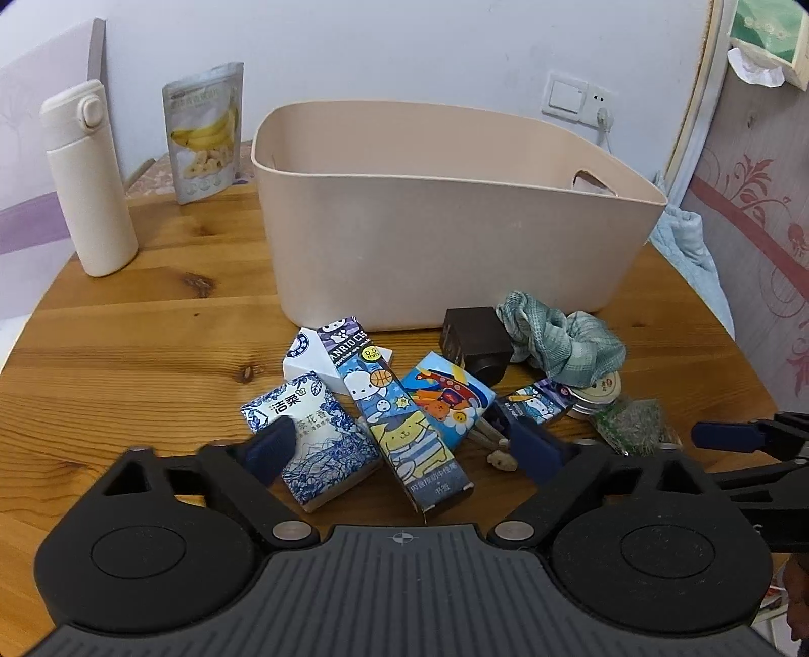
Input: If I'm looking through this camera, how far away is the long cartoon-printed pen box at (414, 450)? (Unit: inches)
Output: I'd estimate 5.9 in.
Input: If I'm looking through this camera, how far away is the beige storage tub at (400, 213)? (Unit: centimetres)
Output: Around 17.8 cm.
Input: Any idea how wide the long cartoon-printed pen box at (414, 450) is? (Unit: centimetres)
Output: Close to 2.3 cm.
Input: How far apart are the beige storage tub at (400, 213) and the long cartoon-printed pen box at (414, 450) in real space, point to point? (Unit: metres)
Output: 0.110 m
